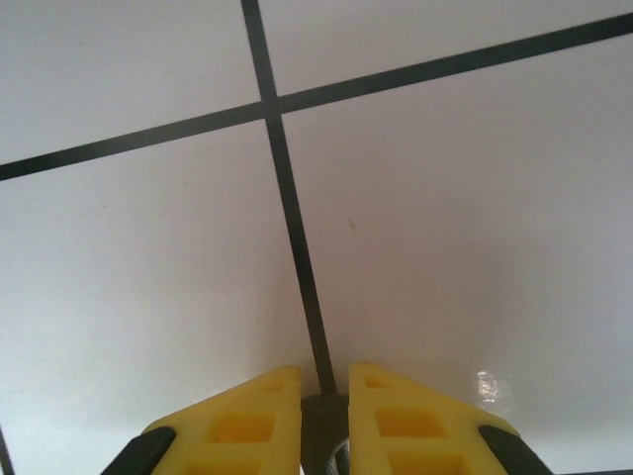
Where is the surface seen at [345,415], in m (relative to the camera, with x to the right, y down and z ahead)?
(0.007, 0.042, 0.094)

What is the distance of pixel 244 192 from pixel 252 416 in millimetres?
49

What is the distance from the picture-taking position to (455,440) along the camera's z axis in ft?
0.194

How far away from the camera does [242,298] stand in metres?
0.097

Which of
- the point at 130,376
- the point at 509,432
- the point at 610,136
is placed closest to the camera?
the point at 509,432

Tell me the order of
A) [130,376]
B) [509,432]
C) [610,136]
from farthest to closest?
[130,376]
[610,136]
[509,432]

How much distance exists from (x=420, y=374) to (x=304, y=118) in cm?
6.6

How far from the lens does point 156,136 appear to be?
0.093m

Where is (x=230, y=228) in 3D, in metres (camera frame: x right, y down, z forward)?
(-0.021, -0.003, 0.094)

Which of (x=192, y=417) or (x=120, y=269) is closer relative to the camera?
(x=192, y=417)

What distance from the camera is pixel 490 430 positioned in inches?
2.40

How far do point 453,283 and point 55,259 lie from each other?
101mm

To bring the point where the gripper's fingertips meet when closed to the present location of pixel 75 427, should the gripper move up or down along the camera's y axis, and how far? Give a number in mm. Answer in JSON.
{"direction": "down", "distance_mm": 18}

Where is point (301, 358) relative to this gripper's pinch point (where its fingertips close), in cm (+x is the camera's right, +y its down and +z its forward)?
(-0.6, -0.5, 0.4)

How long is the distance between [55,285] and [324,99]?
8.5 centimetres

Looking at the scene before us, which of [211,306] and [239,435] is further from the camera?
[211,306]

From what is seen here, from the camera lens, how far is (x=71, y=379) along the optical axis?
0.350 feet

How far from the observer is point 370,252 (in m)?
0.091

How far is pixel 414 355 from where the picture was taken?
0.093 m

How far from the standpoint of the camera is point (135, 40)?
0.091 meters

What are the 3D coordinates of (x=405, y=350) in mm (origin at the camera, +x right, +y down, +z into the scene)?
(21, 26, 93)

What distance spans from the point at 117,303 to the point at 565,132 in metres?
0.113

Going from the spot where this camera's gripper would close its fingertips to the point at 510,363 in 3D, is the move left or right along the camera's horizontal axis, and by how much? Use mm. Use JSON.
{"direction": "right", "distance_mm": 43}

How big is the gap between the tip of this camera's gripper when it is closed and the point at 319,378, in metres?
0.004

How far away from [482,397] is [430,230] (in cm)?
4.2

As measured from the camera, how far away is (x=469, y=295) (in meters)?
0.089

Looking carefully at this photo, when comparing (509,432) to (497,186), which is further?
(497,186)
